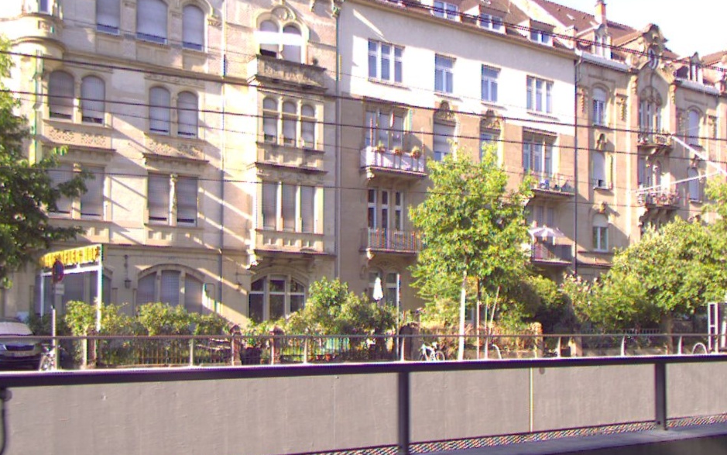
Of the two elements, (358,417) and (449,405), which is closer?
(358,417)

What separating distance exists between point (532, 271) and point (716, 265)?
800 cm

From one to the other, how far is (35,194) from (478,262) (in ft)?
46.3

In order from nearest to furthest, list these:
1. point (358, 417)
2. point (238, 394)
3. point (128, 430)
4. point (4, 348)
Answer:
1. point (128, 430)
2. point (238, 394)
3. point (358, 417)
4. point (4, 348)

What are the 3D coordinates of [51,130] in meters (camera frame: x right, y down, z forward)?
(-11.81, -3.50, 28.48)

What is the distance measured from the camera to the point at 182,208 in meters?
31.4

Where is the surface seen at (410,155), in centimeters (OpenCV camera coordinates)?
(217, -327, 3709)

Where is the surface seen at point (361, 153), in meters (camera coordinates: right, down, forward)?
(-0.13, -3.23, 35.95)

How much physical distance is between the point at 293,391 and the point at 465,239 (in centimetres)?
1454

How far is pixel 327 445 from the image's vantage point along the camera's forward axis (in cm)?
1240

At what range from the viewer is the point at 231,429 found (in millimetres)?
11409

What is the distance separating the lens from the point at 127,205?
29894mm

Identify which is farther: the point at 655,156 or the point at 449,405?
the point at 655,156

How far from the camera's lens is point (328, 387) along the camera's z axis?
12468 millimetres

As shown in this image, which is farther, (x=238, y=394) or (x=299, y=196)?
(x=299, y=196)

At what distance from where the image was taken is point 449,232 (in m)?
25.7

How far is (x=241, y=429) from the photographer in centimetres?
1153

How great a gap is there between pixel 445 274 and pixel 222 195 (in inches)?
408

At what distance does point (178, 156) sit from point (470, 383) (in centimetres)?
2038

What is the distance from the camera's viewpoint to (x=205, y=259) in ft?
104

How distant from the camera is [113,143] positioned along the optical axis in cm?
2986

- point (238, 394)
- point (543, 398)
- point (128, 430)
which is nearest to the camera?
point (128, 430)

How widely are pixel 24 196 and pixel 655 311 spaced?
31532 mm
